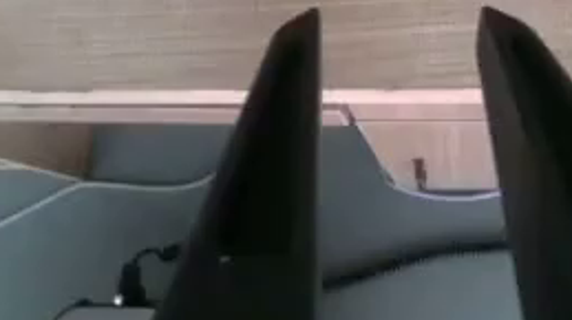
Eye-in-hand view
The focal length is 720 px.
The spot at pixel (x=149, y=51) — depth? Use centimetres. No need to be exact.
39 centimeters

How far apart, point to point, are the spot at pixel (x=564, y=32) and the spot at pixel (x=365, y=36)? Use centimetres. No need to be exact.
10 centimeters

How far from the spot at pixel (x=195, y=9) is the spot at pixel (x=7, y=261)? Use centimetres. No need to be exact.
84 centimeters

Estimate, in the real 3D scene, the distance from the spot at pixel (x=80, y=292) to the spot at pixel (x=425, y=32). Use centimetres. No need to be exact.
85 centimeters

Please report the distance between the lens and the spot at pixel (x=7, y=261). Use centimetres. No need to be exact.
111 centimeters

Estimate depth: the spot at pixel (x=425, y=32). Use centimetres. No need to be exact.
37 centimeters

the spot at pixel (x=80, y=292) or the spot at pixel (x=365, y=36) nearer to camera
The spot at pixel (x=365, y=36)

